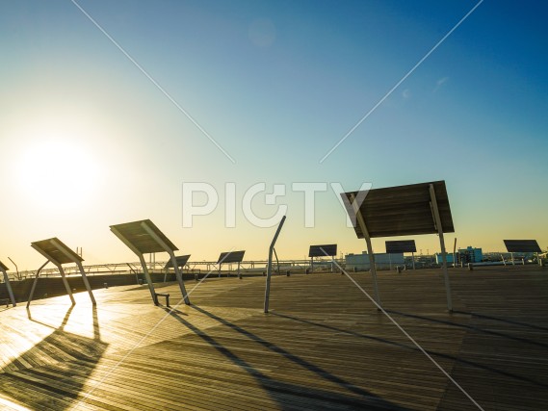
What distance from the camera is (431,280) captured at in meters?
14.8

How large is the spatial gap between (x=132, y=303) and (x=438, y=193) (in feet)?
39.2

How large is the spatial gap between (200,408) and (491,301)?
837 centimetres

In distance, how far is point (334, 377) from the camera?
3899 mm

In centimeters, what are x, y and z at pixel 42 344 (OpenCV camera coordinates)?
(-482, 290, 694)

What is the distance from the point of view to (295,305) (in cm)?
1012

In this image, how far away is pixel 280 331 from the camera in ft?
21.9

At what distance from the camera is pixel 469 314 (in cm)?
718

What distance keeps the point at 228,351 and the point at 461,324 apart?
14.4 feet

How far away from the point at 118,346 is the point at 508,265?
2419 cm

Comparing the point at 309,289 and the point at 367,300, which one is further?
the point at 309,289

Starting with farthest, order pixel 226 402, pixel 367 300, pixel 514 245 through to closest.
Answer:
1. pixel 514 245
2. pixel 367 300
3. pixel 226 402

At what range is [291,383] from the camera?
381cm

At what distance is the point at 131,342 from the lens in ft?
21.4

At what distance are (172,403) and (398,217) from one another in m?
6.51

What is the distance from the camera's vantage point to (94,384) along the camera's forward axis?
13.6 feet

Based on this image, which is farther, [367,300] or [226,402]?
[367,300]

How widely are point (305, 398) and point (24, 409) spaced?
2.95 meters

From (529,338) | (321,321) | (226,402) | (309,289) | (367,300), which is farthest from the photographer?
(309,289)

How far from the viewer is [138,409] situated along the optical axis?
333 cm

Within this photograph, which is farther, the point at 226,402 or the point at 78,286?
the point at 78,286

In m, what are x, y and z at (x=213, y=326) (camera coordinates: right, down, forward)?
(-1.40, 2.81, 7.64)

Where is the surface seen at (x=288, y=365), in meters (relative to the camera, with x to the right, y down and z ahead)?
(0.20, 2.18, 4.49)
